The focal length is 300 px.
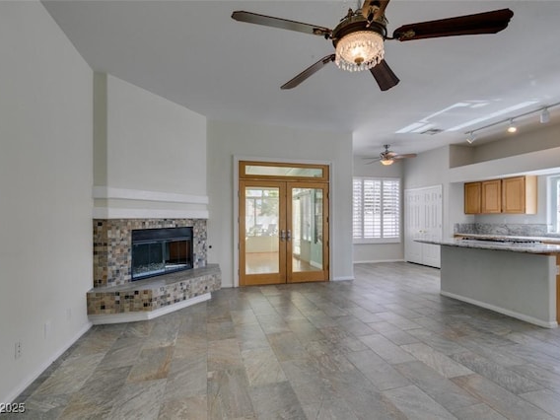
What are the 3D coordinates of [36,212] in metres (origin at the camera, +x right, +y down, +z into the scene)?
(-2.08, 0.02, 2.59)

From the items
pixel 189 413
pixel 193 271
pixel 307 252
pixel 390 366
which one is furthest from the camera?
pixel 307 252

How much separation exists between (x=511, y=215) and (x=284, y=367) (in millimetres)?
6843

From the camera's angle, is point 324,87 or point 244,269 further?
point 244,269

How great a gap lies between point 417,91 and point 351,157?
2.27 m

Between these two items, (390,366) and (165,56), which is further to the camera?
(165,56)

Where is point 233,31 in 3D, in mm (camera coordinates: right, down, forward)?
(-457, -1755, 2935)

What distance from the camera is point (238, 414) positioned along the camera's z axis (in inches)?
81.8

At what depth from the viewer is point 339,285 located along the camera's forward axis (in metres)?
5.84

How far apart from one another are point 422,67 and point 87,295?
489cm

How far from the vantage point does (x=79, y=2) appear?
2.58 meters

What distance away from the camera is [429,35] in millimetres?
2057

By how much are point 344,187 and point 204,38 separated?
411 centimetres

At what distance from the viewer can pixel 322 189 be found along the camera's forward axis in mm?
6216

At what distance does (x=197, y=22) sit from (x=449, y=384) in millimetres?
3856

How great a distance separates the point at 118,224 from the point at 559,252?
223 inches

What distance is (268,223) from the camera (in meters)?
5.90

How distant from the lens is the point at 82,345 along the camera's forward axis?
3177 mm

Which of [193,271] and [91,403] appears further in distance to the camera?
[193,271]

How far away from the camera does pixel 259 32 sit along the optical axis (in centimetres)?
293

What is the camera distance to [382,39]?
204 cm

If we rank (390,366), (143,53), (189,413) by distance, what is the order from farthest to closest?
(143,53) > (390,366) > (189,413)

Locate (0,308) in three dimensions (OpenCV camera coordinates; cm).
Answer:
(-197, 69, 214)
